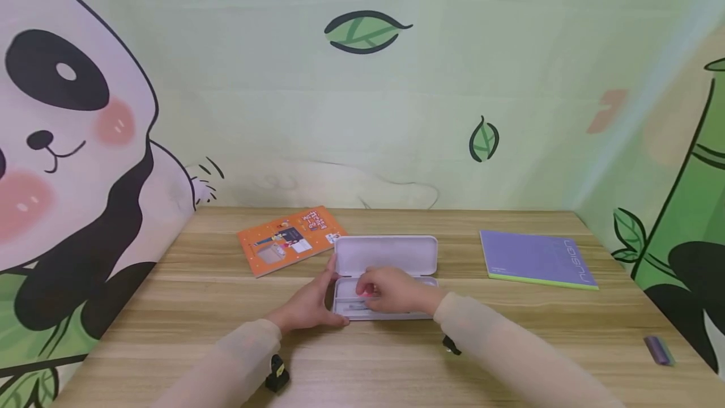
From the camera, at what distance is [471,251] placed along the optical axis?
26.26 inches

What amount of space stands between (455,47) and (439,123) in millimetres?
154

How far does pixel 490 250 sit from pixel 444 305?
1.044 ft

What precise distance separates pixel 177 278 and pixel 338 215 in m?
0.386

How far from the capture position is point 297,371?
1.507ft

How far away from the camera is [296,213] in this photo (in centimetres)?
76.0

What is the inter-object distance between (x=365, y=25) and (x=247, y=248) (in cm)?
53.6

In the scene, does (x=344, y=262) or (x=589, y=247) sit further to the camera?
(x=589, y=247)

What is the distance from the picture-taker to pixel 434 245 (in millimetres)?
582

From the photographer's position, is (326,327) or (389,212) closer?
(326,327)

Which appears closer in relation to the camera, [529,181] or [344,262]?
[344,262]

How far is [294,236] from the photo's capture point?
685mm

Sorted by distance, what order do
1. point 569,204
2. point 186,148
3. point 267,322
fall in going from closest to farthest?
point 267,322 < point 186,148 < point 569,204

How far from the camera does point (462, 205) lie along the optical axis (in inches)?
30.83

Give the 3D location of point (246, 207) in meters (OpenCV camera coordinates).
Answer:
(-0.327, 0.012, 0.792)

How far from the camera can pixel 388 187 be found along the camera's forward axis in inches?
29.31

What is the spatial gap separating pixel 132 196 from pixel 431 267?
1.964 ft

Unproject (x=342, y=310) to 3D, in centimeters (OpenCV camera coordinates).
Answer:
(-4.5, 21.6, 53.8)

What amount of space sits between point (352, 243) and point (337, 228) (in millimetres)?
127

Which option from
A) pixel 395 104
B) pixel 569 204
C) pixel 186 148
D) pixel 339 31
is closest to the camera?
pixel 339 31

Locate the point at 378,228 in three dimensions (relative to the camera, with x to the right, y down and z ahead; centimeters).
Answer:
(2.9, 6.9, 73.5)

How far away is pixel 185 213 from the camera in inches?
29.39

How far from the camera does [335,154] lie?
2.176 ft
